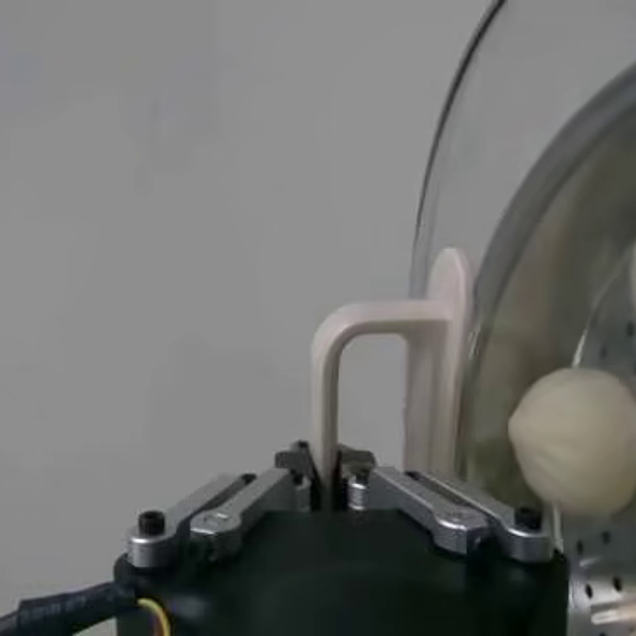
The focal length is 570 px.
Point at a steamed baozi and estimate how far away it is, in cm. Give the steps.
Location: (578, 438)
Edge pixels: (578, 368), (578, 515)
Span in the image = 515 − 368 = 147 px
Real span ≈ 7.4 cm
Distance from the camera = focal length × real span ÷ span in the image = 570 × 7.4 ÷ 147 = 28.7 cm
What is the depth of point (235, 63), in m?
0.51
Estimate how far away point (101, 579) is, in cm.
60.2
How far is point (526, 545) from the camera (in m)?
0.15
